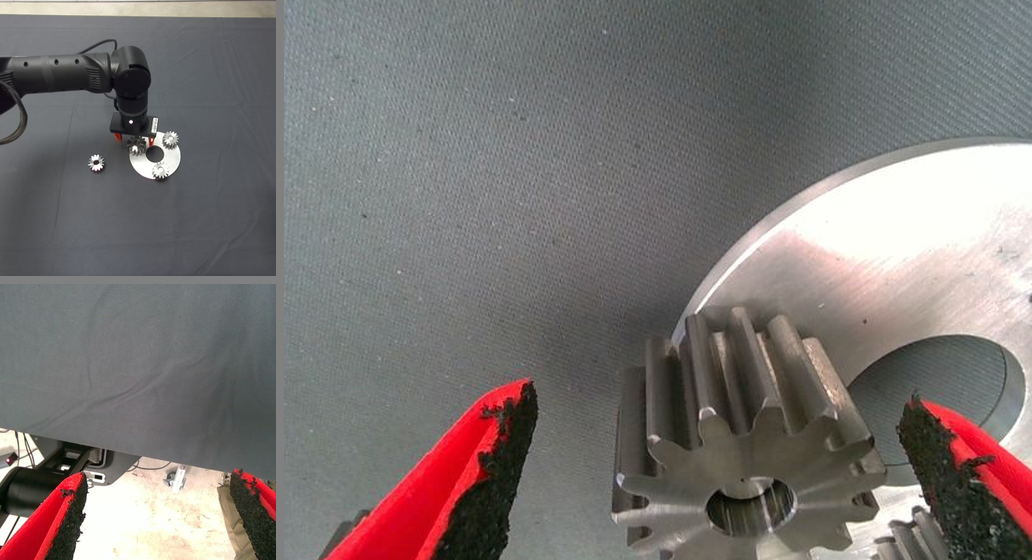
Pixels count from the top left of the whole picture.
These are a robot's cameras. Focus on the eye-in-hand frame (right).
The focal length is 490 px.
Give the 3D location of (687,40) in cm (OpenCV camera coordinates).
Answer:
(0.5, -4.3, 8.8)

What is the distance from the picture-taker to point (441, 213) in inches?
3.97

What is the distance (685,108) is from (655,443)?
61 mm

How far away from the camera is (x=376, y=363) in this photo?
0.116 metres

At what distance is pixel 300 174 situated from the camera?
0.097 metres

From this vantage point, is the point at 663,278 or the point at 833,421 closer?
the point at 833,421

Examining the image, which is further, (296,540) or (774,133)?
(296,540)

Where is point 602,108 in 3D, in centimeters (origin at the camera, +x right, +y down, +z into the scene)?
(-1.0, -3.2, 9.3)

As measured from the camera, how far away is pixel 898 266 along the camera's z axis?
0.329 feet

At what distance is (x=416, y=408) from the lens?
12.3 cm

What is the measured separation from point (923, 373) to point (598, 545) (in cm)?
10.9

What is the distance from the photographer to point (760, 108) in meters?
0.094

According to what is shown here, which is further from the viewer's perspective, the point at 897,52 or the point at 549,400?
the point at 549,400

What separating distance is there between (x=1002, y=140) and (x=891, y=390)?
65 millimetres

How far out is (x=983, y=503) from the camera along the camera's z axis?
0.228ft

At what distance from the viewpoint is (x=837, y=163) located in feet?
0.324

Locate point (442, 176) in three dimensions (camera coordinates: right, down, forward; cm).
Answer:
(-4.3, -2.1, 9.8)

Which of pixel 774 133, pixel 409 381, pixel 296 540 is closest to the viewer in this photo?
pixel 774 133

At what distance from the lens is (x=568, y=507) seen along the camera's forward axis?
0.464ft

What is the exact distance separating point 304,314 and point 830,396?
0.113 meters

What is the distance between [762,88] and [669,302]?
49 millimetres

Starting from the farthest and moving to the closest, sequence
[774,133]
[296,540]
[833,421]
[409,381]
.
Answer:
[296,540] → [409,381] → [774,133] → [833,421]

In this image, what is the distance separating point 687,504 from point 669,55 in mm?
80
